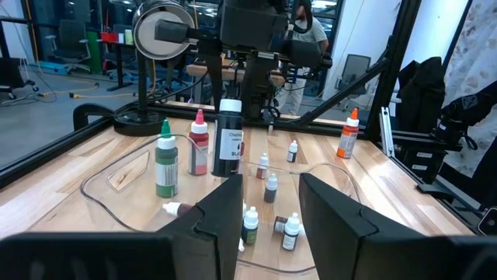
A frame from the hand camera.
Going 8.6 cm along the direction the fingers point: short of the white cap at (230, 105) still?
yep
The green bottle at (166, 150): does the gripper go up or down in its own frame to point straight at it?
down
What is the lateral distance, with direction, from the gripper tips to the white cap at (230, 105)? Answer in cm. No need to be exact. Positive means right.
-3
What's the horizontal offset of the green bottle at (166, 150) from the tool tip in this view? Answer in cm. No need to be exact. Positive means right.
-13
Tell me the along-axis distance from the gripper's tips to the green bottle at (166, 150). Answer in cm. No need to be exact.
24
